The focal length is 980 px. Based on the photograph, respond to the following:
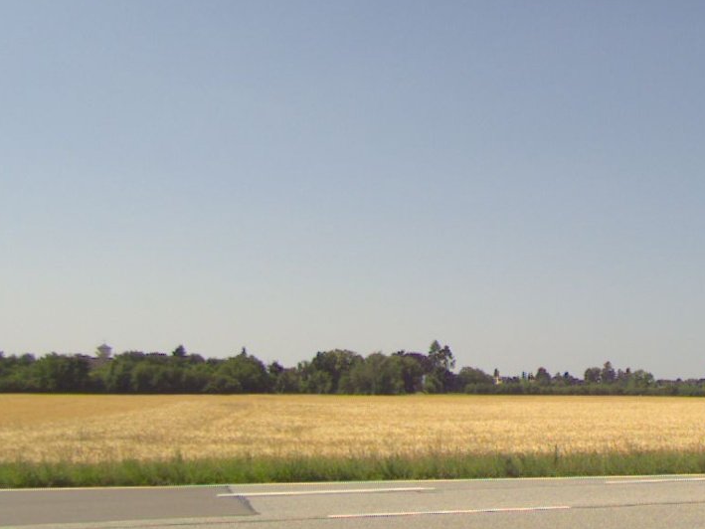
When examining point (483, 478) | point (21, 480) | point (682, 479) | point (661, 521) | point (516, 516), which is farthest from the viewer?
point (21, 480)

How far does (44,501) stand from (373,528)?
537 cm

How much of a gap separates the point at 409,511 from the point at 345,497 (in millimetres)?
2268

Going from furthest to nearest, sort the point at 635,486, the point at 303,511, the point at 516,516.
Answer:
the point at 635,486, the point at 303,511, the point at 516,516

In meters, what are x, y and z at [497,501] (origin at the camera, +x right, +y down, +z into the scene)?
(1.71, 2.71, 11.45)

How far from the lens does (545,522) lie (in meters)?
9.17

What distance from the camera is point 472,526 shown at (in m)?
9.10

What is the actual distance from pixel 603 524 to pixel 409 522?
6.13ft

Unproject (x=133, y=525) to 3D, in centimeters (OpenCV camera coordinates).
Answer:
(-204, 242, 994)

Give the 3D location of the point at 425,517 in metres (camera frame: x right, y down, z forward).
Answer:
(0.74, 2.50, 10.04)

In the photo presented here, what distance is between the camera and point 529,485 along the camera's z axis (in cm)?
1382

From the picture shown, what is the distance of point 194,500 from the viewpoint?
12.5 meters

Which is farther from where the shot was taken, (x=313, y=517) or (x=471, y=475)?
(x=471, y=475)

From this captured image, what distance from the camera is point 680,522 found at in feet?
29.4

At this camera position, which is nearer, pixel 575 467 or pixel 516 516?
pixel 516 516

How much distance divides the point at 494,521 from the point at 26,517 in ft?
16.4

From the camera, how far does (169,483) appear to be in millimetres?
15699

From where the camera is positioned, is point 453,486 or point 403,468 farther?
point 403,468

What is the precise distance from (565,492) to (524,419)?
37526 millimetres

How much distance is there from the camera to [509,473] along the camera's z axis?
53.6 ft

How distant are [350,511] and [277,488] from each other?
12.4 feet

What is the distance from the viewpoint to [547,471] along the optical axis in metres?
16.7

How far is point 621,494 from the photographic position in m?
12.1
